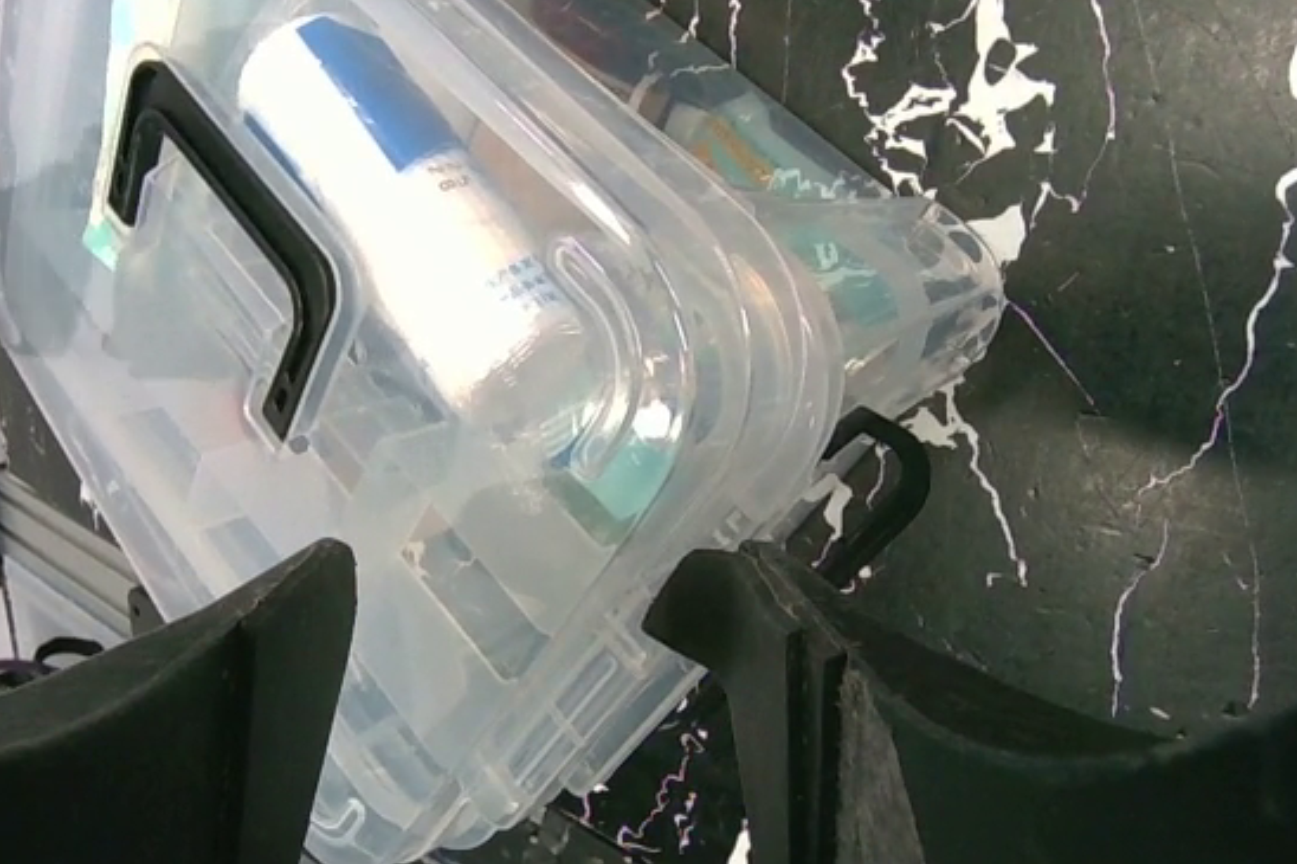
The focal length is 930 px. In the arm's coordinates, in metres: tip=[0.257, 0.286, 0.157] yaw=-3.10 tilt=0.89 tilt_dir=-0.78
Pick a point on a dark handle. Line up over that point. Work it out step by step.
Dark handle: at (162, 110)
Going straight down, the gripper lands at: (575, 539)
Offset right in the image ~ -0.098 m
Offset up in the image ~ 0.072 m
Image right, in the arm's axes = (cos(yaw), sin(yaw)) = (cos(-3.10), sin(-3.10)) = (-0.999, -0.042)
Image up, in the arm's axes = (-sin(yaw), cos(yaw)) = (0.042, -0.999)
Move = offset right * image right + offset up * image up = -0.098 * (-0.999, -0.042) + 0.072 * (0.042, -0.999) = (0.101, -0.068) m
Target = tip + move = (0.257, 0.286) + (0.101, -0.068) = (0.358, 0.218) m
Distance to move = sqrt(0.101**2 + (-0.068)**2) = 0.122 m
Lined up before moving (within 0.02 m)? 0.122 >= 0.02, so no
